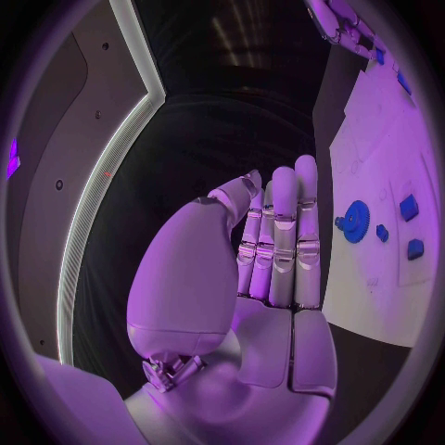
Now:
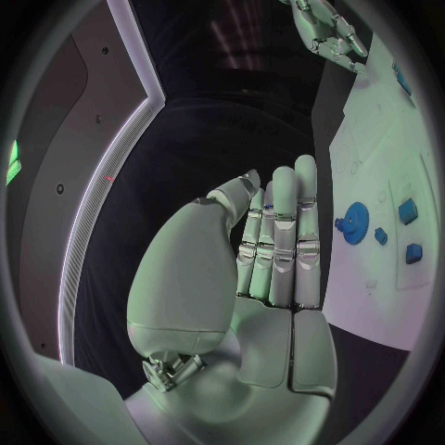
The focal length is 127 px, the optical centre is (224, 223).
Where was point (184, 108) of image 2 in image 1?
[185, 104]
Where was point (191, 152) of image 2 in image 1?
[191, 149]
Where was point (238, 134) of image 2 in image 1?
[239, 132]
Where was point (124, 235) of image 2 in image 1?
[123, 232]
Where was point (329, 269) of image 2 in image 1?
[329, 267]
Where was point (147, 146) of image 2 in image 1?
[147, 142]
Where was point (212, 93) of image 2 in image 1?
[213, 90]
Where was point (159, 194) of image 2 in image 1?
[159, 190]
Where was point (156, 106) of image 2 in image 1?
[156, 102]
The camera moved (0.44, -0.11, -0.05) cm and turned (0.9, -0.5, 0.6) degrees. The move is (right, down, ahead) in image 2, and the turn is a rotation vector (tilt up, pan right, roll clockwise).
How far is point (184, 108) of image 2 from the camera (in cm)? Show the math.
Match in image 1: (185, 104)
Lens distortion: too large to triangulate
Depth by eye ~ 96.8 cm
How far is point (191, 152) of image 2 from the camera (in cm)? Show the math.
Match in image 1: (191, 149)
Lens distortion: too large to triangulate
Depth by eye ~ 79.4 cm
